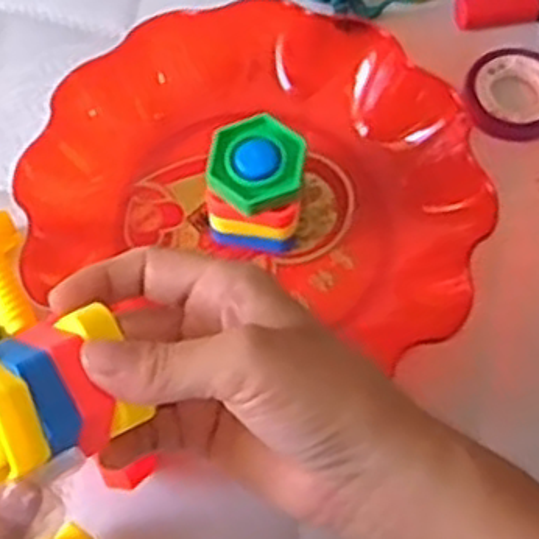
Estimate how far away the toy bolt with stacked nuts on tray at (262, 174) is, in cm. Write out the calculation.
Opposite edges: (263, 112), (263, 252)
Real size ≈ 6.7 cm
Size in the image = 252 − 112 = 140 px
Focal length ≈ 980 px
Distance = focal length × real size ÷ size in the image = 980 × 6.7 ÷ 140 = 46.9 cm
